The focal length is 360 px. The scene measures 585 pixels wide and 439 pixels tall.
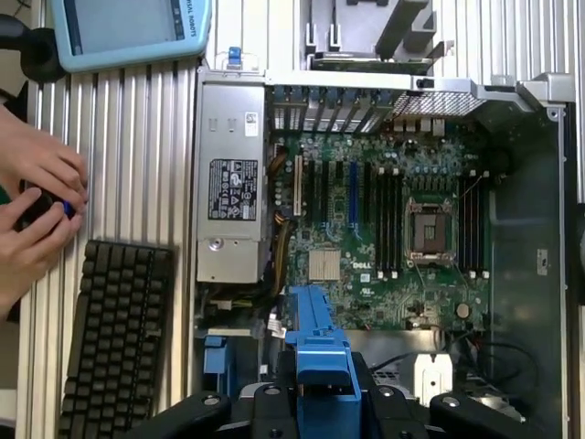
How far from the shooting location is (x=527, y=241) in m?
0.449

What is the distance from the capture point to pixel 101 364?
1.635 ft

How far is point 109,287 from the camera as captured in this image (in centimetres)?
49.9

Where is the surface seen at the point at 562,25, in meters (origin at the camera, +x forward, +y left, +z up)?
(0.575, -0.437, 0.320)

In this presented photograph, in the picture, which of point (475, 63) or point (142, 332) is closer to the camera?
point (142, 332)

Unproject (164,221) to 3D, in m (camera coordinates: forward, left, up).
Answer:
(0.539, 0.190, 0.003)

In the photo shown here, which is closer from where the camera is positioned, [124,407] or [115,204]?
[124,407]

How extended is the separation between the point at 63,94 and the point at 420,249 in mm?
587

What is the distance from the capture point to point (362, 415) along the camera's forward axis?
0.100 metres

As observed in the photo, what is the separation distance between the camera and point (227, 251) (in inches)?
14.79

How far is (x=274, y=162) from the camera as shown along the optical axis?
0.465 meters

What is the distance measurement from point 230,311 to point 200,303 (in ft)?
0.215

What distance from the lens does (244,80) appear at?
377 millimetres

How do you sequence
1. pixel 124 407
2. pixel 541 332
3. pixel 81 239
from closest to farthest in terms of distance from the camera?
1. pixel 541 332
2. pixel 124 407
3. pixel 81 239

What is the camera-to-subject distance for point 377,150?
53.3 cm

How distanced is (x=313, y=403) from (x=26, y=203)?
0.541 metres

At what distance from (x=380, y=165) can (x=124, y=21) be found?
1.414 ft

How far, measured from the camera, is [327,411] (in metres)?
0.099

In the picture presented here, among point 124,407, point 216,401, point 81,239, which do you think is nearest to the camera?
point 216,401

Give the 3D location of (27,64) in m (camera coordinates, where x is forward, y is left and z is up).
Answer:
(0.535, 0.397, 0.239)

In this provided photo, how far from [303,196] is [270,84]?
183mm

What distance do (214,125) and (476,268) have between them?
1.374 ft
